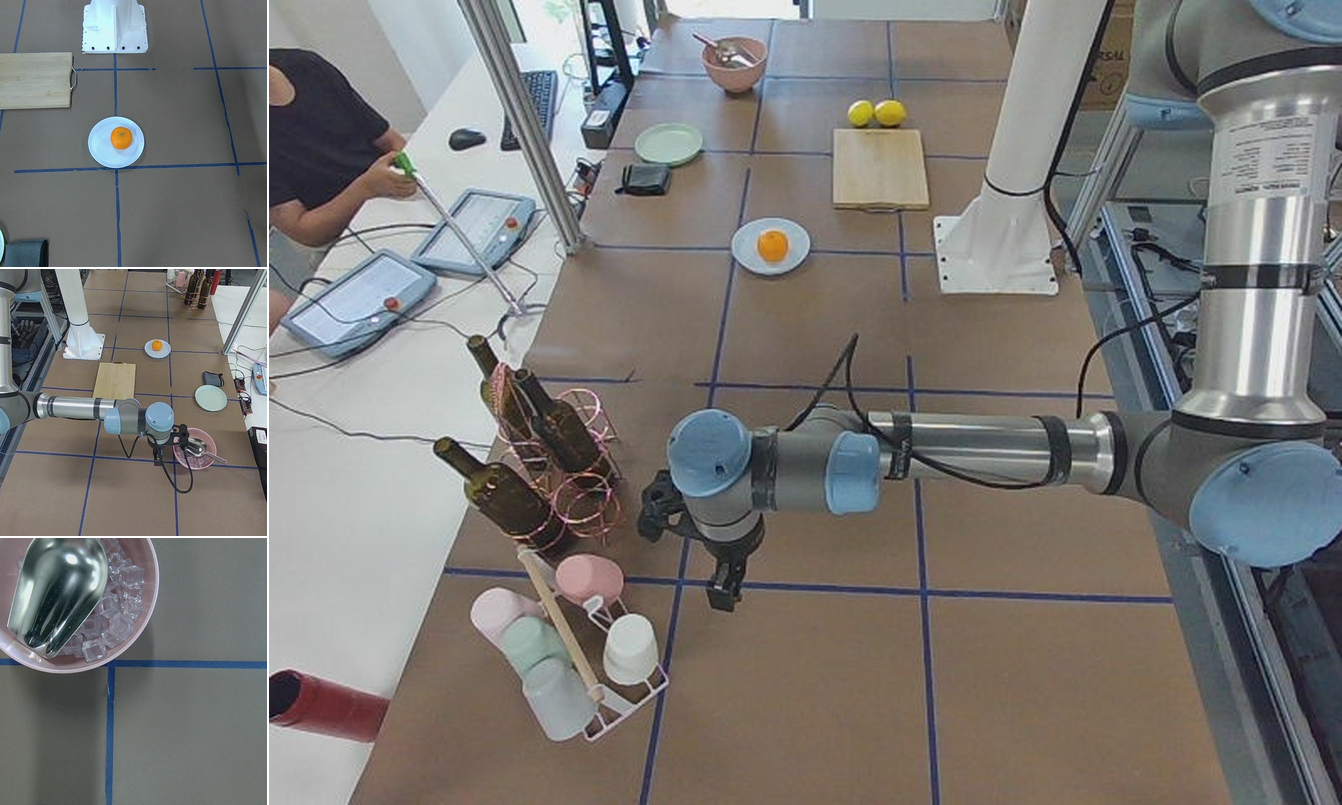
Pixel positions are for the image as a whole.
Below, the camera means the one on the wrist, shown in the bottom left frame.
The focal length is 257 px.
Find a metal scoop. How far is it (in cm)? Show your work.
Location: (59, 590)
Endpoints: (17, 582), (95, 604)
Apparent span = √((95 - 17)² + (604 - 582)²) = 81 px
Real span ≈ 9.4 cm
Depth = focal length · real span / apparent span = 257 · 9.4 / 81 = 29.8 cm
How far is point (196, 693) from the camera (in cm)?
34.7
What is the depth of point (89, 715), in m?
0.36
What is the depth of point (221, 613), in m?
0.35
